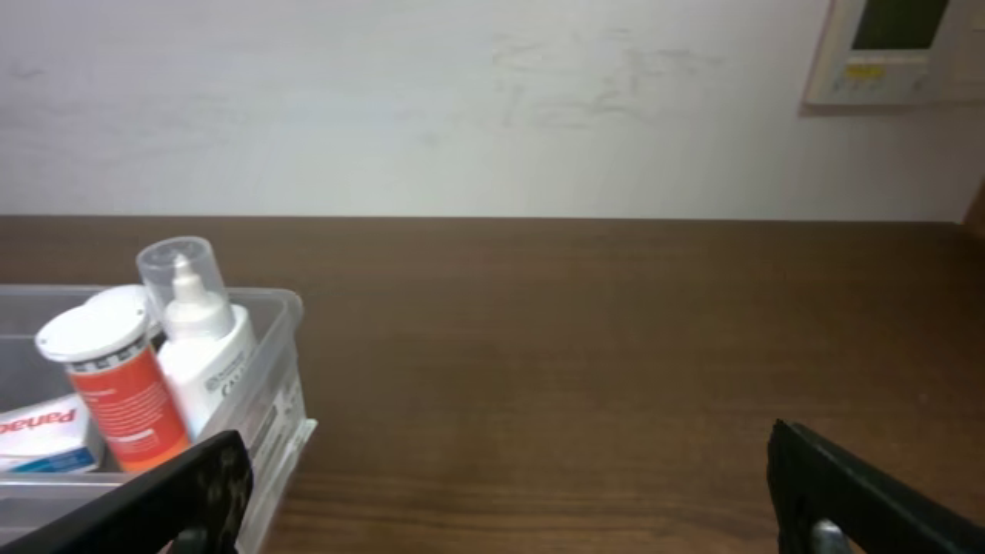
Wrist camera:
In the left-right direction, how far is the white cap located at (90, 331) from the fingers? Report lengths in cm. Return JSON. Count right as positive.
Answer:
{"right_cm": -15.0}
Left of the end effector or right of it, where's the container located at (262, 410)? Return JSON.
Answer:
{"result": "left"}
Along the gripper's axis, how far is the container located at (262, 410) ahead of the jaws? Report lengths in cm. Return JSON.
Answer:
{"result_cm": 11.8}
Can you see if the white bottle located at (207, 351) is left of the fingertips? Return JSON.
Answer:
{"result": true}
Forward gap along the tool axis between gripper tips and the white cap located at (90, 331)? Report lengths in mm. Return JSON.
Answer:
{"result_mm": 87}
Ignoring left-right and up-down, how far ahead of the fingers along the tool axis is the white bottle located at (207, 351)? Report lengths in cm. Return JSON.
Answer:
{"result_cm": 12.5}
